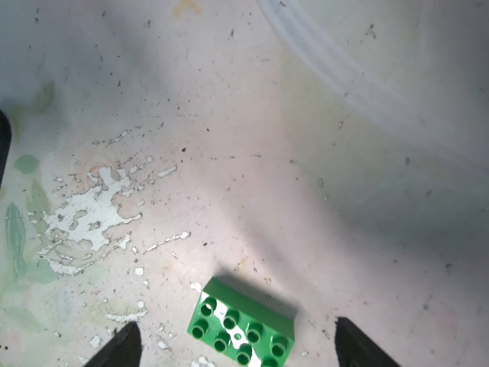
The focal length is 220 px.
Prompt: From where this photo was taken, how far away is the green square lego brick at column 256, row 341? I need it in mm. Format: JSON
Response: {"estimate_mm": 137}

